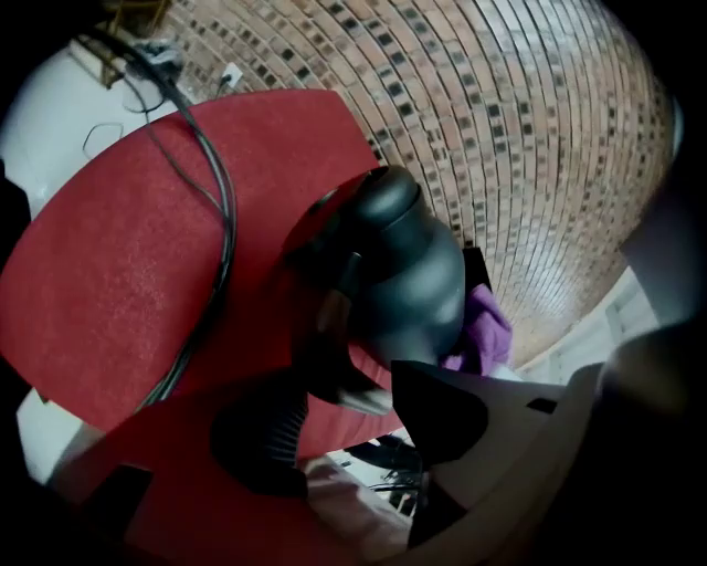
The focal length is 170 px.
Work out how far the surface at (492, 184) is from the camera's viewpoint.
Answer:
Approx. 0.513 meters
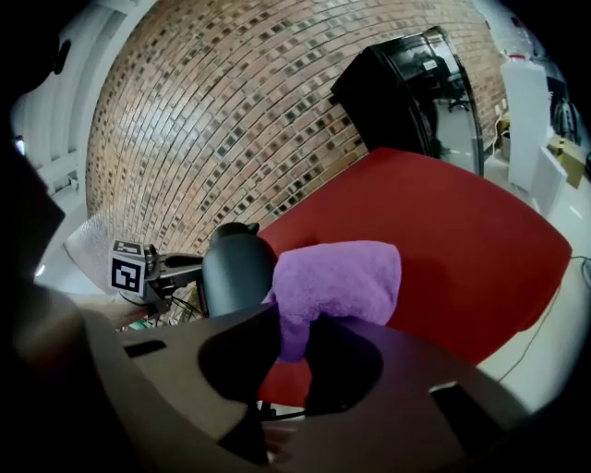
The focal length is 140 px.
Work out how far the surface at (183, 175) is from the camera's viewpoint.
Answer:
Approx. 0.695 meters
